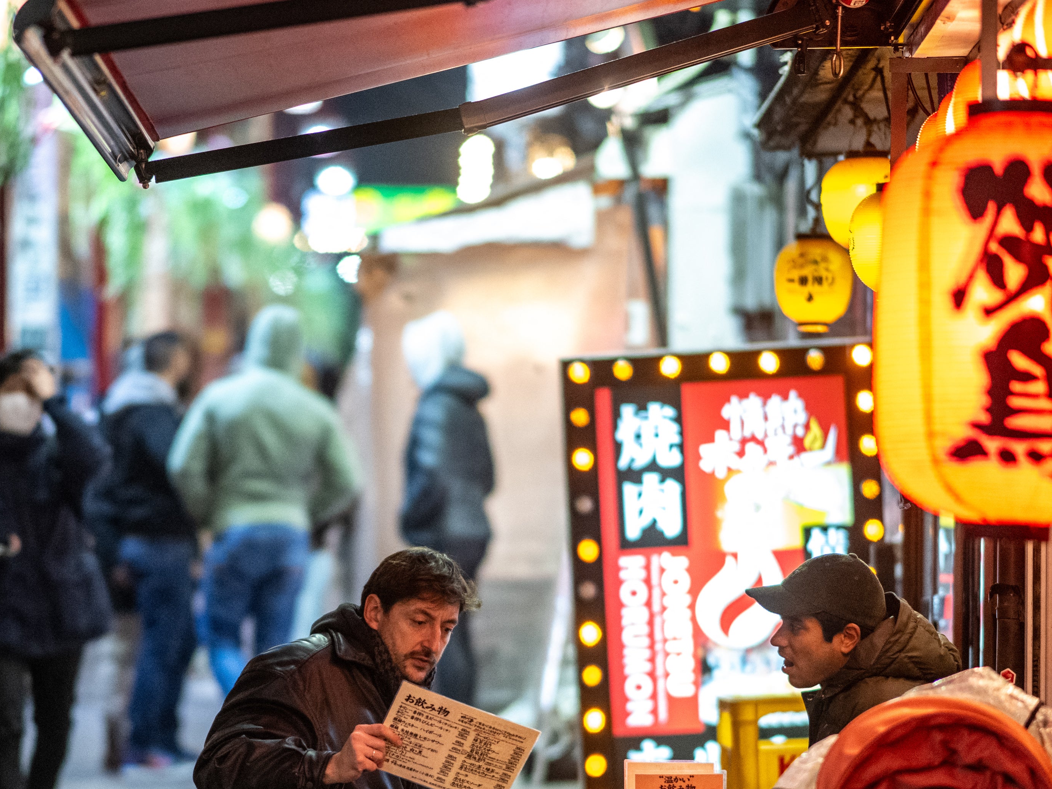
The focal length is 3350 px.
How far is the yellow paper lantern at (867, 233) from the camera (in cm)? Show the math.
Edges: (878, 189), (874, 290)
Physical size ≈ 39.6 cm
Size in pixels = √((878 − 874)² + (290 − 189)²) = 101 px
Distance from the camera = focal length × physical size / size in pixels = 3350 × 39.6 / 101 = 1313.5 cm
